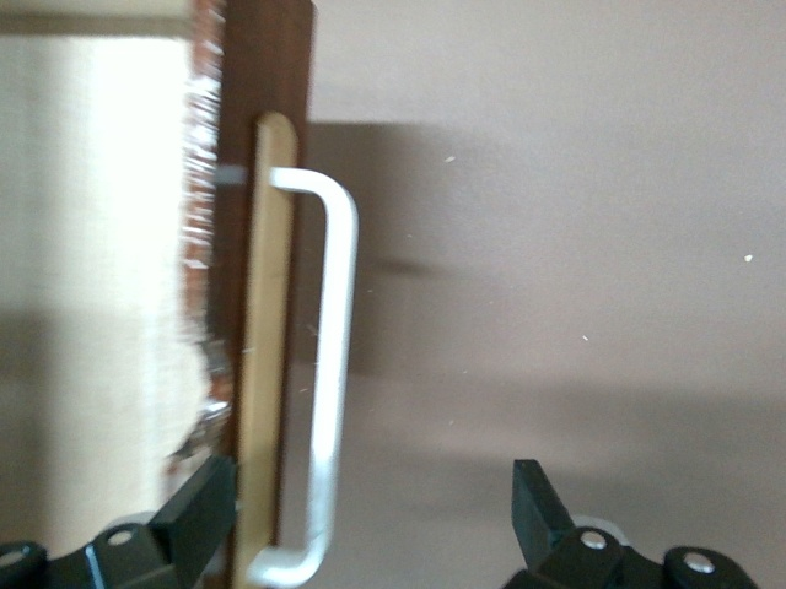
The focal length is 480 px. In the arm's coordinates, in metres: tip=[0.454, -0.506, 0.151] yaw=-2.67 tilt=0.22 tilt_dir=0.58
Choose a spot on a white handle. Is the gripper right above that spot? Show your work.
White handle: at (276, 567)
Where the gripper would land: (433, 366)
Error right in the image ≈ -0.038 m
Error up in the image ≈ -0.042 m
Image right, in the arm's axes = (cos(yaw), sin(yaw)) = (cos(-2.67), sin(-2.67)) = (-0.891, -0.454)
Image up, in the arm's axes = (-sin(yaw), cos(yaw)) = (0.454, -0.891)
Move = error right × image right + error up × image up = -0.038 × (-0.891, -0.454) + (-0.042) × (0.454, -0.891) = (0.015, 0.055) m
Goal = tip + move = (0.454, -0.506) + (0.015, 0.055) = (0.469, -0.451) m
Length of the move = √(0.015² + 0.055²) = 0.057 m
Lined up (within 0.02 m)? 0.057 ≥ 0.02, so no
